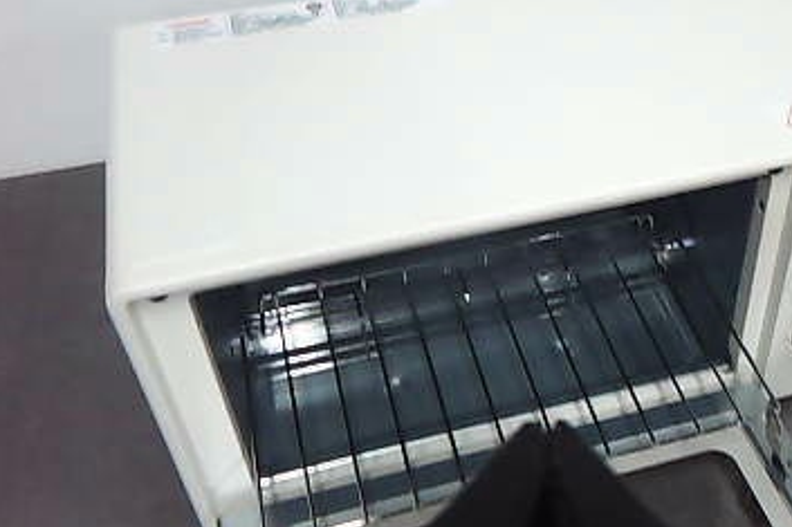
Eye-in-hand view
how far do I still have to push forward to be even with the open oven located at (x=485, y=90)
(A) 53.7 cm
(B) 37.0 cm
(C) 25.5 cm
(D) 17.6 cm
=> (B)
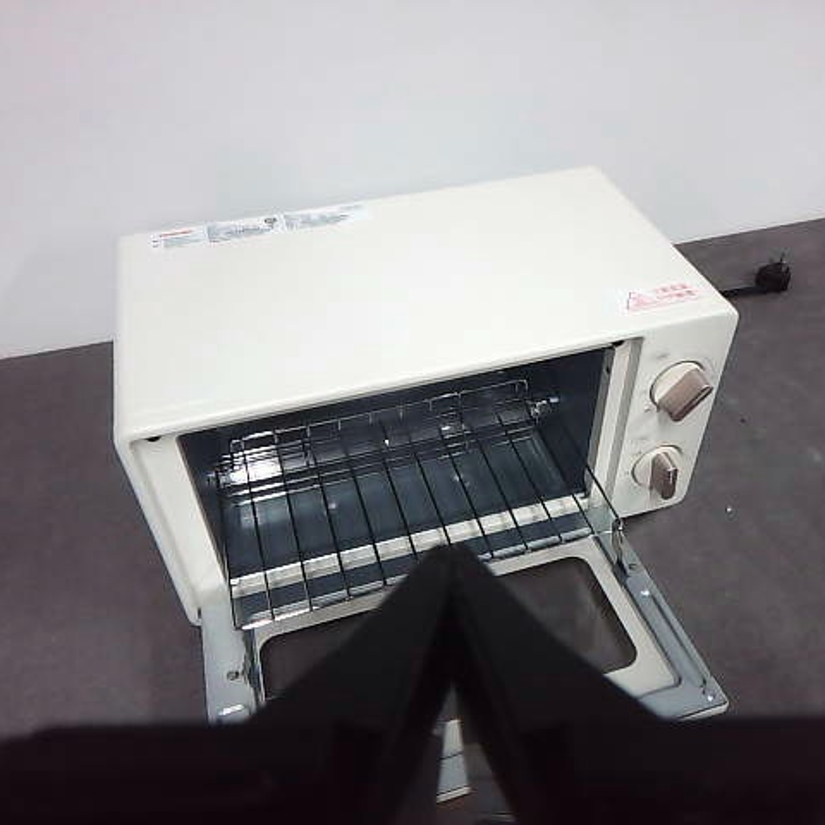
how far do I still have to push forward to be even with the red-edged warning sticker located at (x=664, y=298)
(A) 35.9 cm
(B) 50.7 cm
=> (A)
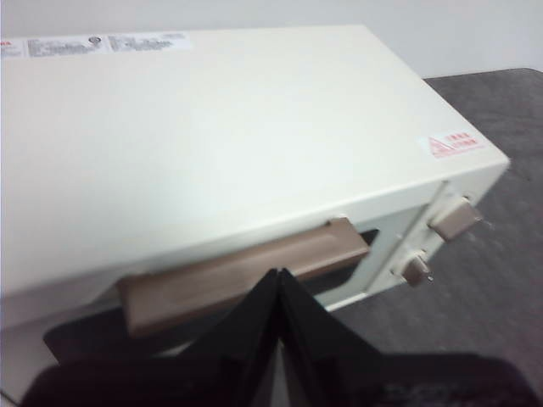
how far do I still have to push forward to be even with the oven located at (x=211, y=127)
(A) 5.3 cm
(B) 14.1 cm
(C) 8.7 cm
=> (B)
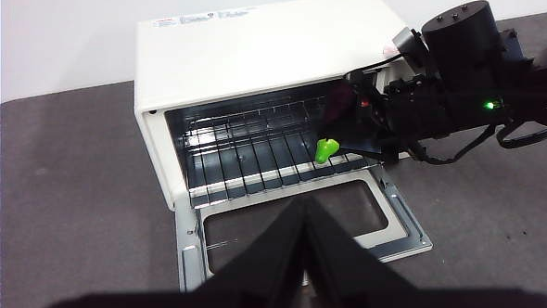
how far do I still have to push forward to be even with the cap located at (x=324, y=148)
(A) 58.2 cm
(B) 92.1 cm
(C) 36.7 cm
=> (C)
